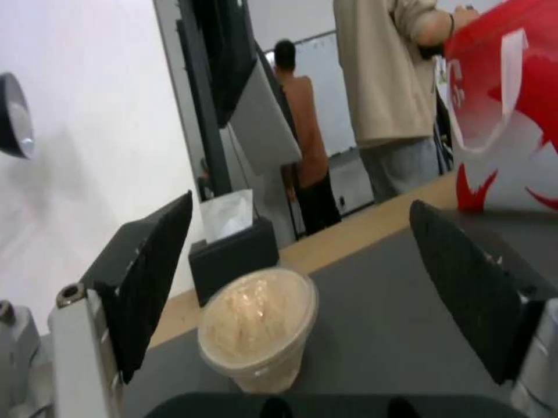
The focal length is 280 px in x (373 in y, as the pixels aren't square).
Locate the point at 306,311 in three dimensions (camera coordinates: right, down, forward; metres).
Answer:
(0.033, 0.089, 0.325)

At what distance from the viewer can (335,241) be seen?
0.774 m

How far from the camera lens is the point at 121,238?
0.093 m

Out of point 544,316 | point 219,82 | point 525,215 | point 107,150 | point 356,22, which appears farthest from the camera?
point 356,22

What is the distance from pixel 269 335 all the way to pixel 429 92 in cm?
116.1

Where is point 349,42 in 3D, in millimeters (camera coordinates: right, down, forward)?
(316, -555, 1249)

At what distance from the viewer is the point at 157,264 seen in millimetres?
97

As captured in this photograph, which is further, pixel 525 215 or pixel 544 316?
pixel 525 215

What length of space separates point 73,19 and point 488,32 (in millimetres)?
868

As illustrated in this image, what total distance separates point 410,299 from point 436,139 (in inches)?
40.32

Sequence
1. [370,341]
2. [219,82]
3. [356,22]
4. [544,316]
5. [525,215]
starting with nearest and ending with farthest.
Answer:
[544,316] < [370,341] < [525,215] < [219,82] < [356,22]

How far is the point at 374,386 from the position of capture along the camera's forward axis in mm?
316

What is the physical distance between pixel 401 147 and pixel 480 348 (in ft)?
4.172

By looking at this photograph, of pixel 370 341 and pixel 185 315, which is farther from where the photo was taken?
pixel 185 315

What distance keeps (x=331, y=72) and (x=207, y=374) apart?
290.7 cm

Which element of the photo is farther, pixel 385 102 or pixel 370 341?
pixel 385 102

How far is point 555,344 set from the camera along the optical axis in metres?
0.068

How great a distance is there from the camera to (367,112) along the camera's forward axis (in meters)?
1.233

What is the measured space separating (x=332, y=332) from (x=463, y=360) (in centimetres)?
17.0

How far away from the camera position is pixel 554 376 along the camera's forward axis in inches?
2.68

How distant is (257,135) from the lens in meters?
1.933

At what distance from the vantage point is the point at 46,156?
2.237 feet

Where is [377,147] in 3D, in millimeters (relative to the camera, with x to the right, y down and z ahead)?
(463, -213, 1310)
